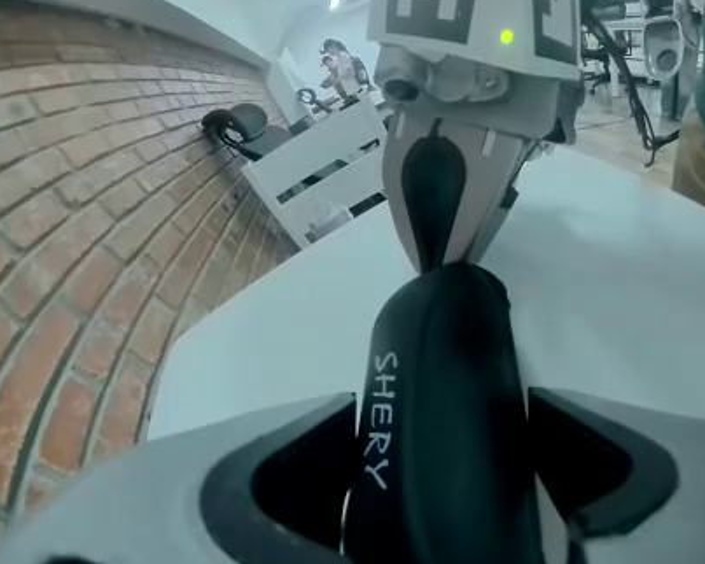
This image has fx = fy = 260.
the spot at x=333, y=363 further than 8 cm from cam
yes

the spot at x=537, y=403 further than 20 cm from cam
no

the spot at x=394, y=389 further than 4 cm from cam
yes

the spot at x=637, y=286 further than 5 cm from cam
yes

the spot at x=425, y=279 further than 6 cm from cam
yes

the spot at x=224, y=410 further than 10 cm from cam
yes

